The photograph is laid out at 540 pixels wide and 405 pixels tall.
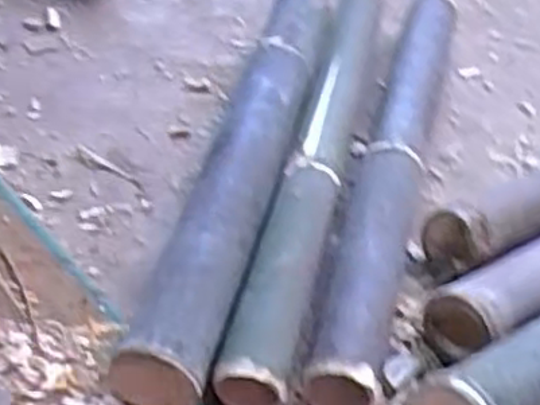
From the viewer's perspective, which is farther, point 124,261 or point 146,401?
point 124,261

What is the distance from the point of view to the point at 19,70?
100.0cm

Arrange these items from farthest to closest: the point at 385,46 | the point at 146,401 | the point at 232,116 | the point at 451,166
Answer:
the point at 385,46, the point at 451,166, the point at 232,116, the point at 146,401

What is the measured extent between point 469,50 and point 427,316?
48.0cm

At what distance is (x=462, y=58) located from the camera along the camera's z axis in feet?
3.746

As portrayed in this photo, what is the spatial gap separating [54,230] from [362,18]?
50.2cm

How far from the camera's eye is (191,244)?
2.401 feet

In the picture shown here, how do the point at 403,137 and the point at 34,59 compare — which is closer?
the point at 403,137

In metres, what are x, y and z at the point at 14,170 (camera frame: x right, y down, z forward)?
(-0.261, -0.034, 0.877)

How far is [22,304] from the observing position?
0.754 meters

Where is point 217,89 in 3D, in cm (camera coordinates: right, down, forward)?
(-6.2, -13.0, 102.4)

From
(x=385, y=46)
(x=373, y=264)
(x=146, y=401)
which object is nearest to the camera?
(x=146, y=401)

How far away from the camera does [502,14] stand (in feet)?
4.068

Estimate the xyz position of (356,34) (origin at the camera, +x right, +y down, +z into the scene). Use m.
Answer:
(0.102, -0.202, 1.100)

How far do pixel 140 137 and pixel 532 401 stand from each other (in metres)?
0.489

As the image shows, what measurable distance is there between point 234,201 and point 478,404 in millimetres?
272

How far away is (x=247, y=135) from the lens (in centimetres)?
85.4

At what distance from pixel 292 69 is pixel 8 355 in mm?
450

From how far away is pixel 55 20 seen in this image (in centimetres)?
106.7

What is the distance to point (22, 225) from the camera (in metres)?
0.824

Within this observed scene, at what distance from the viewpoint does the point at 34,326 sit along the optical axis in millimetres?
740

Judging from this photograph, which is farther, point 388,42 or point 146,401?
point 388,42

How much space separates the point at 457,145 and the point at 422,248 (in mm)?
211
